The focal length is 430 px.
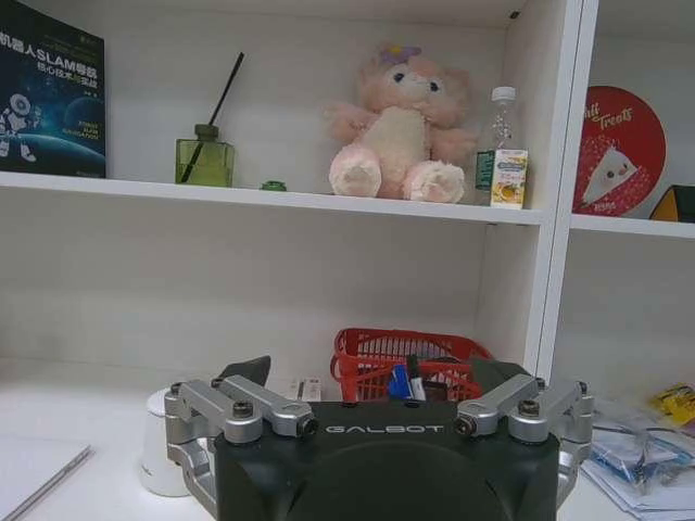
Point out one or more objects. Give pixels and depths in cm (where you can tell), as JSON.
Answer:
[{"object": "pink plush bear", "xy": [395, 124], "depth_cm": 65.5}, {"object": "tiny green car", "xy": [272, 186]}, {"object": "small clear bottle", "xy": [500, 147]}]

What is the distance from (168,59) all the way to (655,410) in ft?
3.440

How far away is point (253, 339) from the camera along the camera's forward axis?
0.809 m

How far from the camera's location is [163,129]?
769 millimetres

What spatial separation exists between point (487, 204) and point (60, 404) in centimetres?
70.7

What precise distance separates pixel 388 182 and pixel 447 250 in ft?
0.701

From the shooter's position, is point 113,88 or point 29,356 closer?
point 113,88

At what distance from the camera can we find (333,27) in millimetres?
742

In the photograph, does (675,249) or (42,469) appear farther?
(675,249)

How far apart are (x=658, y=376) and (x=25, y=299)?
1.212m

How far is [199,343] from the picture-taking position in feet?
2.666

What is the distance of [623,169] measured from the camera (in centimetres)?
68.4

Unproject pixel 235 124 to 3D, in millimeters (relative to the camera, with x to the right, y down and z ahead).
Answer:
(-204, -257, 767)

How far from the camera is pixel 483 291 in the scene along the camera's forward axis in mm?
758

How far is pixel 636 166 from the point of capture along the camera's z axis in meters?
0.684

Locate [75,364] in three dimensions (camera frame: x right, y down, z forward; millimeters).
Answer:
(-524, 186, 815)

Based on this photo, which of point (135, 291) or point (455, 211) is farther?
point (135, 291)

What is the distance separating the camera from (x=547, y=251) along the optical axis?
1.785 feet
